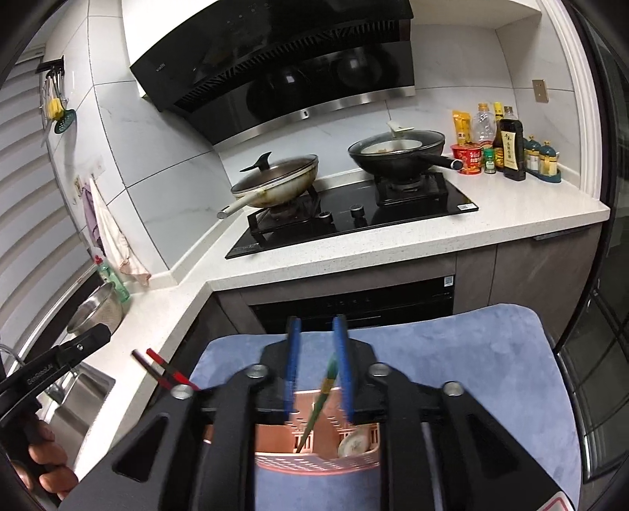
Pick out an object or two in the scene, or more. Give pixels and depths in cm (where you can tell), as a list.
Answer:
- blue cloth (451, 353): 32.1 cm
- green chopsticks (318, 406)

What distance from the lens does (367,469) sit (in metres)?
0.22

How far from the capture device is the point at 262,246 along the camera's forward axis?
717 mm

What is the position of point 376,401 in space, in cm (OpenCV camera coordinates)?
(1.9, 4.3, 6.7)

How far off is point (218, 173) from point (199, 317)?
70.5 centimetres

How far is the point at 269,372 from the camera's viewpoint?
7.9cm

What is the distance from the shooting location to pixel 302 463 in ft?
0.61

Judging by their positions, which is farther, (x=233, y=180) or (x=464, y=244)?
(x=233, y=180)

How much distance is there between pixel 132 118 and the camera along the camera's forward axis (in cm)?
52.3

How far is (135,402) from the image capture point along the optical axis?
1.114 feet

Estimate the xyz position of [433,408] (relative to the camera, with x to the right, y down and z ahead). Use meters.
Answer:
(0.037, 0.046, 0.061)

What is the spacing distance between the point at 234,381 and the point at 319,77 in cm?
92.6

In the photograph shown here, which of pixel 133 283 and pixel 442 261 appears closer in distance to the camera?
pixel 442 261

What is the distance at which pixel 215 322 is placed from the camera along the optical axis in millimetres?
675

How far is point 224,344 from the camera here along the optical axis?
498 mm

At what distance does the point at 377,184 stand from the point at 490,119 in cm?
59.4

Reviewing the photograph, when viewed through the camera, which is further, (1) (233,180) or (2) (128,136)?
(1) (233,180)

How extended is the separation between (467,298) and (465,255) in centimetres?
15.4
